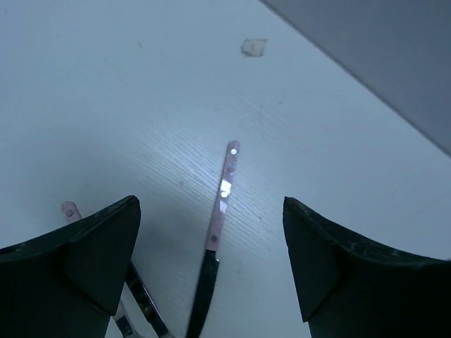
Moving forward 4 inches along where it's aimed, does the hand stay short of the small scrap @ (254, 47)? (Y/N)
Y.

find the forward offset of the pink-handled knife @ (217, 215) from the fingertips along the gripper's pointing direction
6.4 centimeters.

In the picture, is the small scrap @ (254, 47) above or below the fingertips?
Above.

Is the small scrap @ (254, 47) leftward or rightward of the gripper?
Right.

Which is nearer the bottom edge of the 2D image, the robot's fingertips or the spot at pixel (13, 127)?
The robot's fingertips.

